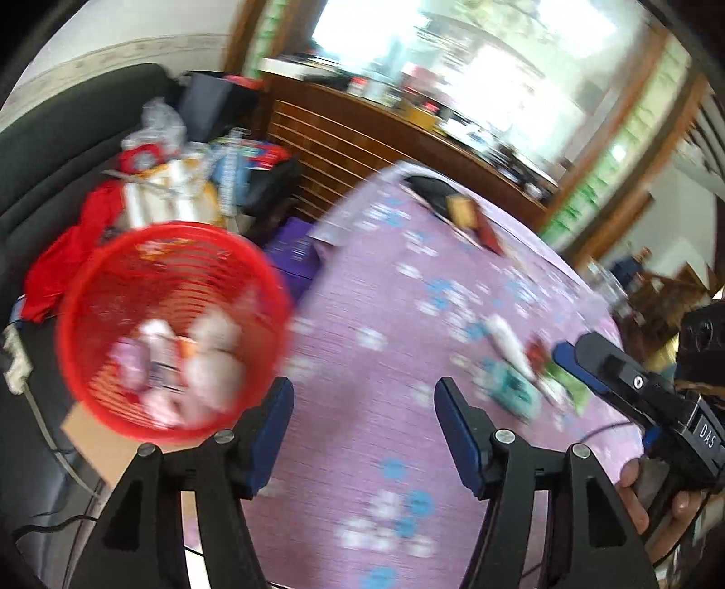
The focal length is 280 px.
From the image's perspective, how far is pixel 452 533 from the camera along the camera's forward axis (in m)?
0.181

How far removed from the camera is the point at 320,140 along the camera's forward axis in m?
0.882

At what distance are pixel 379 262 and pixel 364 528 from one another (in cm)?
30.1

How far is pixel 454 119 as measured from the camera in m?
0.813

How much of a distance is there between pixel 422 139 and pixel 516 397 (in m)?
0.812

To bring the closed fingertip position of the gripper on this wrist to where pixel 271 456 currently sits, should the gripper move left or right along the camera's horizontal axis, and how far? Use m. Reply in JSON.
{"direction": "left", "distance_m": 0.030}

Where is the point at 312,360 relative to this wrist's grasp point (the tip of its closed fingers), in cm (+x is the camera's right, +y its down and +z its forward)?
(-4.3, 0.9, 11.0)

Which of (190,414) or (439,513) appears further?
(190,414)

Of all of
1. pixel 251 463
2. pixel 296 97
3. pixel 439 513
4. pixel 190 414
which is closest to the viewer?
pixel 251 463

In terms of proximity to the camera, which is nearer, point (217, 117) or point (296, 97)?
point (217, 117)

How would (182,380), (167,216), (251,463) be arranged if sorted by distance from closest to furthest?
(251,463), (182,380), (167,216)

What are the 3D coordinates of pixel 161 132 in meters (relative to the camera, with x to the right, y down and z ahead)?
(-0.630, -0.564, 0.564)

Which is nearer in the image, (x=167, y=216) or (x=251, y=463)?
(x=251, y=463)

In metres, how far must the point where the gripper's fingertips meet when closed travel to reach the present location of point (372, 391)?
0.122

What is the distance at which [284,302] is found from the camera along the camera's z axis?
23.0 cm

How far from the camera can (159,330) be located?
0.256m

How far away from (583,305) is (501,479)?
2.489 feet

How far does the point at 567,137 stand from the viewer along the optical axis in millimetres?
703

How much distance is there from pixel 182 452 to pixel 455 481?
9.41 inches

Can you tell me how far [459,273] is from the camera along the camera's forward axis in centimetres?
42.5

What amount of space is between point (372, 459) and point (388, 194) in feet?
1.471

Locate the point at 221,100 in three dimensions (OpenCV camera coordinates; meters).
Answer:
(-0.480, -0.722, 0.652)

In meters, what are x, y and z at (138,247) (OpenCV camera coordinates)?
(-0.217, -0.062, 0.201)

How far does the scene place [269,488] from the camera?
162mm

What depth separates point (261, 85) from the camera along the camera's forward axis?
784 millimetres

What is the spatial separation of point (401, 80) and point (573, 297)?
36.75 inches

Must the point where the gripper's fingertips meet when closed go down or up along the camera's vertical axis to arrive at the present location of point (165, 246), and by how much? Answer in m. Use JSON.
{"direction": "up", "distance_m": 0.100}
